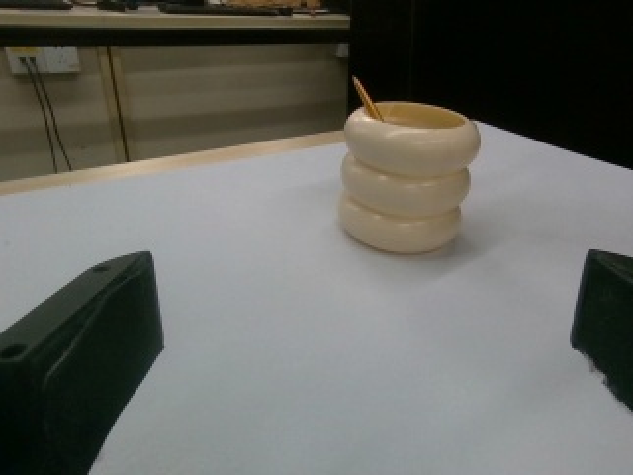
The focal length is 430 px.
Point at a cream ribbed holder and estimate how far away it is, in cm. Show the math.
Location: (404, 175)
Opposite edges: (340, 172), (469, 183)
Size in the image = sqrt((469 - 340)^2 + (183 - 172)^2) = 129 px
Actual size ≈ 9.7 cm
Distance from the camera = focal length * actual size / size in the image = 430 * 9.7 / 129 = 32.3 cm
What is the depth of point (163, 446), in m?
0.188
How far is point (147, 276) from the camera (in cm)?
8.1
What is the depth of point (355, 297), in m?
0.288
